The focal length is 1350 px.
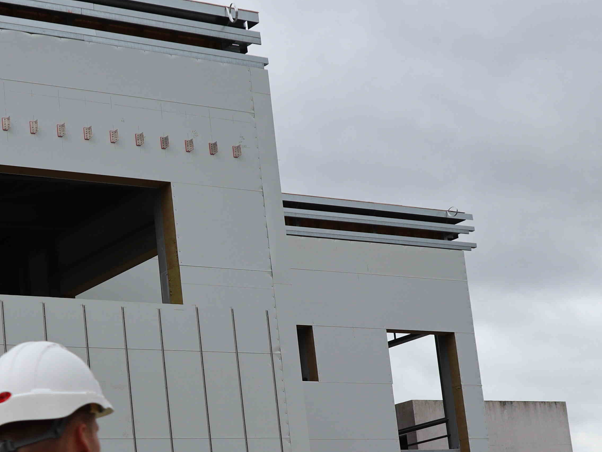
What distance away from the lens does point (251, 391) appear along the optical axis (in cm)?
1907

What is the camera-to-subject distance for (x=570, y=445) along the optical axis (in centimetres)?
3848

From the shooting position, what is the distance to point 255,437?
61.9 ft

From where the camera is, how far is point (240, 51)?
2094 cm

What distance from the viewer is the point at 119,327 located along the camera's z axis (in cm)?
1794

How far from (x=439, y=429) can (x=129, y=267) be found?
1578cm

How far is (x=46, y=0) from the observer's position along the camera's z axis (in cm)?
1917

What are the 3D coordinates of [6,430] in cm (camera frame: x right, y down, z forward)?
(-61, 42, 272)

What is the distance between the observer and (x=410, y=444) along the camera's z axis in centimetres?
3249

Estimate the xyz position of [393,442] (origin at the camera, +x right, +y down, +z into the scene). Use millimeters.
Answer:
(1793, 4212, 26427)

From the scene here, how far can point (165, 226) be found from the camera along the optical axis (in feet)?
62.8

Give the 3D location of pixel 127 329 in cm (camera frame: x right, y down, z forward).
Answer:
(-233, 139, 1799)

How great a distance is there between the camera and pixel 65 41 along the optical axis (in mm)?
18990
